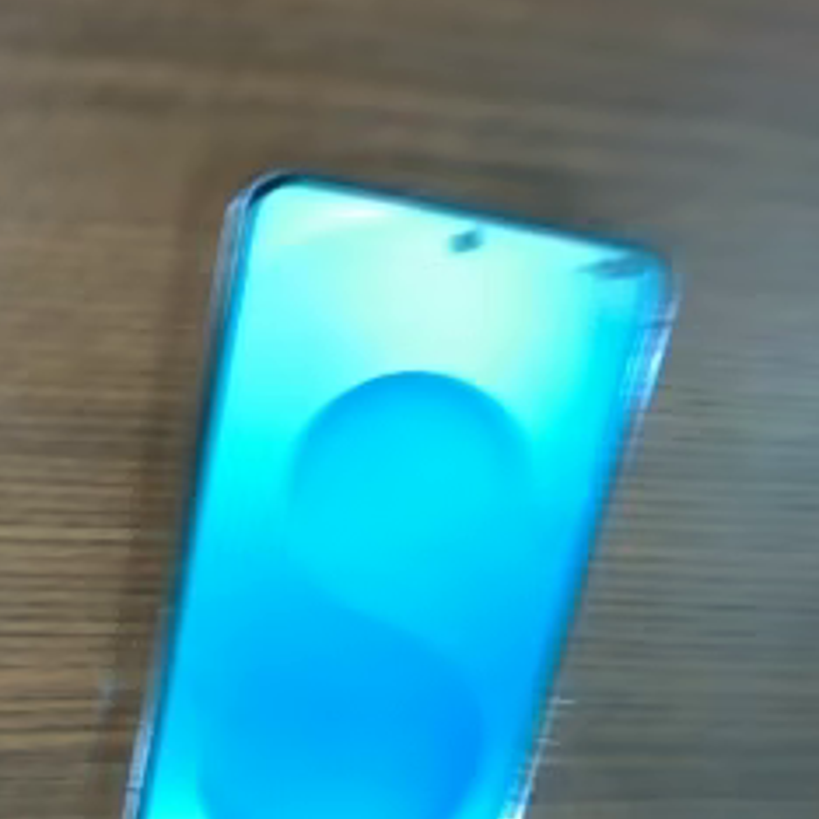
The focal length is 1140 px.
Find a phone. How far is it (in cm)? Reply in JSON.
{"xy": [435, 334], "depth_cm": 17.7}
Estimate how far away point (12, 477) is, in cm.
17.8
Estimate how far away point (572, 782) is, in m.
0.223
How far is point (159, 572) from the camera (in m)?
0.189
